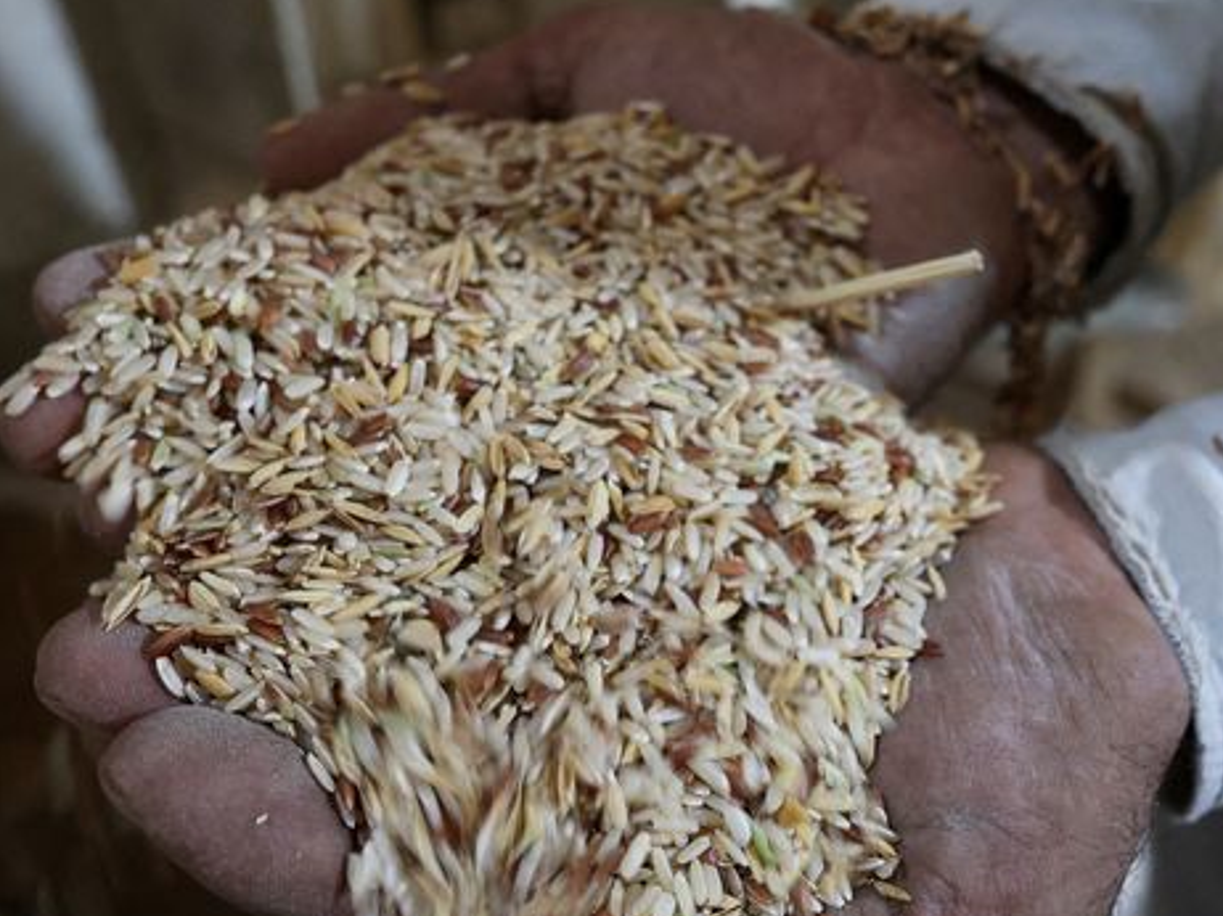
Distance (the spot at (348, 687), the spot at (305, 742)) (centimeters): 1.1
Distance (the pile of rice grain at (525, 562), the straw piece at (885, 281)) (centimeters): 8.2
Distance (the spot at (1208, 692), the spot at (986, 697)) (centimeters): 3.2
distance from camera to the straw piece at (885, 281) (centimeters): 26.6
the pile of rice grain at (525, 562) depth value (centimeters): 23.1
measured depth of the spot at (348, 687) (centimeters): 21.9
